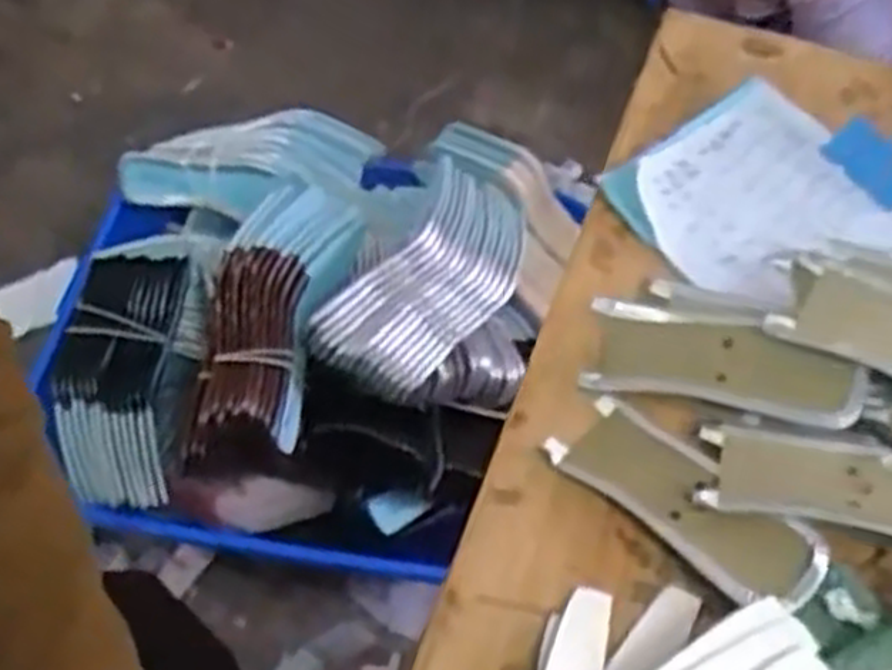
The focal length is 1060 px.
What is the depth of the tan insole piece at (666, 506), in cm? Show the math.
Edges: (589, 429), (813, 596)
True span: about 11.7 cm
Span in the image = sqrt((813 - 589)^2 + (596 - 429)^2) = 279 px
Distance from the camera = focal length * true span / span in the image = 1060 * 11.7 / 279 = 44.5 cm
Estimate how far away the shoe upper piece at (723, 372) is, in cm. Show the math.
Edges: (599, 343), (868, 389)
True span: about 12.1 cm
Span in the image = sqrt((868 - 599)^2 + (389 - 343)^2) = 273 px
Distance from the camera = focal length * true span / span in the image = 1060 * 12.1 / 273 = 47.0 cm
